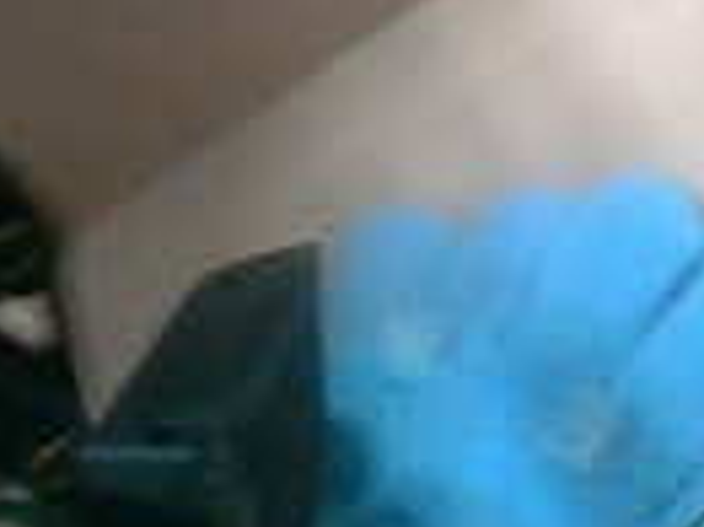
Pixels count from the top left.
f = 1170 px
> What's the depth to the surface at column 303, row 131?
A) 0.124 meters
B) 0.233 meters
B)
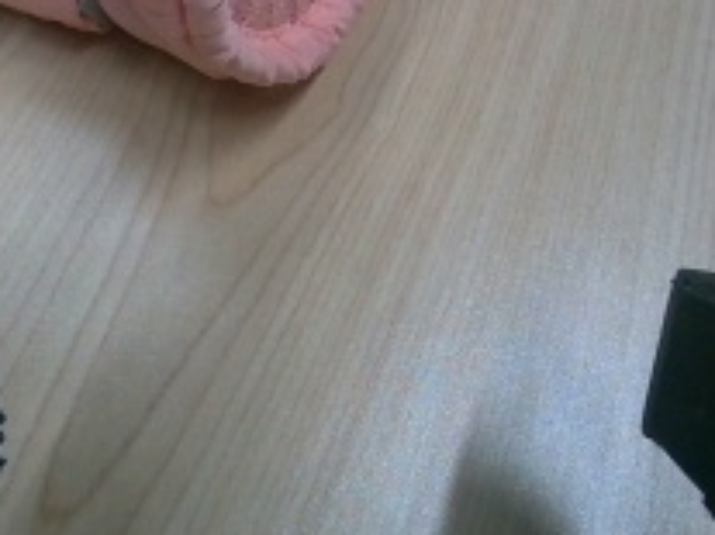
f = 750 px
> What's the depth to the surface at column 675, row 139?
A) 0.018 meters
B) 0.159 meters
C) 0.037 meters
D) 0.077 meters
B)
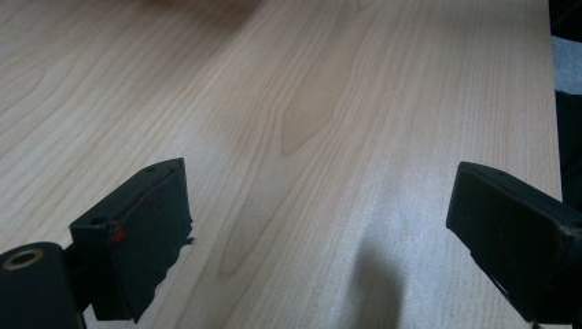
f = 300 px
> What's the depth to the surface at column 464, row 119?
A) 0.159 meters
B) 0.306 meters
A)
